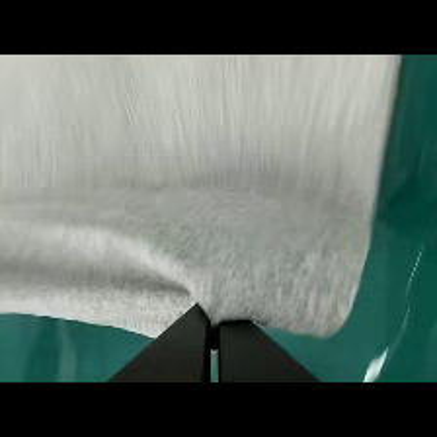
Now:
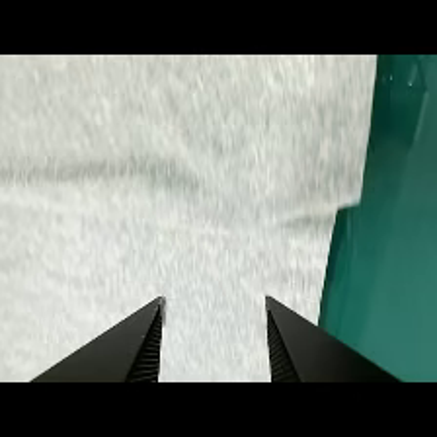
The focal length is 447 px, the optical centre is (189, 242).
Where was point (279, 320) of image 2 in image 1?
on the gripper
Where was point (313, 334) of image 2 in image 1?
on the gripper
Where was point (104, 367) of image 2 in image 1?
on the gripper
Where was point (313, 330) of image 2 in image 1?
on the gripper
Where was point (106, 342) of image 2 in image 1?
on the gripper
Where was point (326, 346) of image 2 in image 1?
on the gripper
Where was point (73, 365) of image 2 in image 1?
on the gripper
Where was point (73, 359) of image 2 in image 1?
on the gripper
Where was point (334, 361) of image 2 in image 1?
on the gripper
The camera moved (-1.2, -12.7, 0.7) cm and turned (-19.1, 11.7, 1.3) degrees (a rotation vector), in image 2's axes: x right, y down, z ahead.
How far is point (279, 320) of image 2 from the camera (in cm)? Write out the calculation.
Same point in image 1: it moves with the camera, so can't triangulate
Estimated depth ≈ 14.1 cm
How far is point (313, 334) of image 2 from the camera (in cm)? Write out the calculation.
Same point in image 1: it moves with the camera, so can't triangulate
Estimated depth ≈ 12.9 cm
